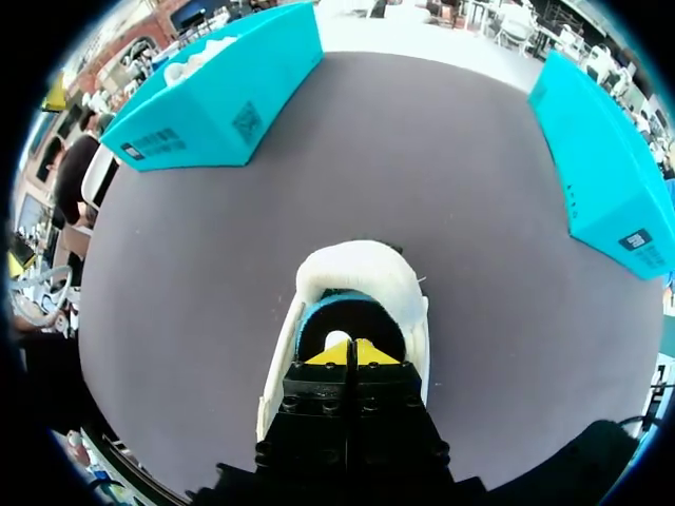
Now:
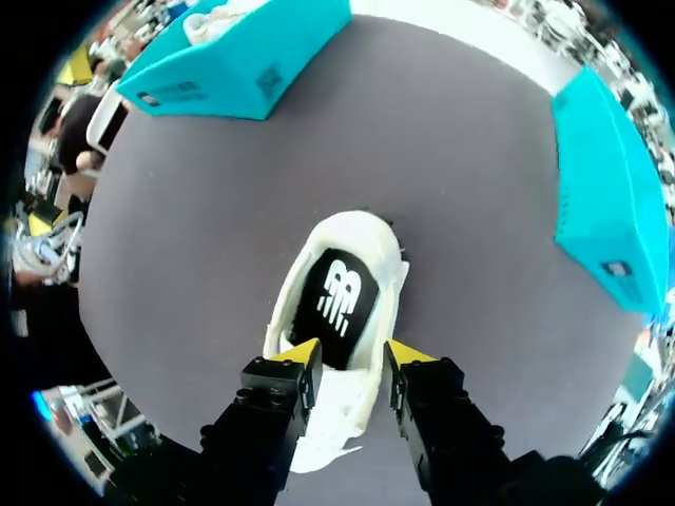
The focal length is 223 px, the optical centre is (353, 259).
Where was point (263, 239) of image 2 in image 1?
[257, 290]
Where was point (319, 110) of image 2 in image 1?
[300, 147]
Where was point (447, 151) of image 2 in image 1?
[439, 165]
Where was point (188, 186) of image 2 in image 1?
[176, 240]
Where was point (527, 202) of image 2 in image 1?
[531, 200]
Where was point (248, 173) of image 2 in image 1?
[235, 221]
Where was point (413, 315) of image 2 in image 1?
[439, 350]
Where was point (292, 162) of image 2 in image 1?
[279, 204]
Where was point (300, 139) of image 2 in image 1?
[284, 179]
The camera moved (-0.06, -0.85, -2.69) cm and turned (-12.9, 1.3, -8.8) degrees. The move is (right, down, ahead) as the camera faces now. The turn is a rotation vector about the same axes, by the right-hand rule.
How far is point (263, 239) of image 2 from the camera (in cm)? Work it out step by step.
In image 1: (257, 290)
Lens distortion: too large to triangulate
Estimated depth ≈ 22.4 cm
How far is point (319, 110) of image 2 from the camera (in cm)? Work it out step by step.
In image 1: (300, 147)
Lens distortion: too large to triangulate
Estimated depth ≈ 22.5 cm
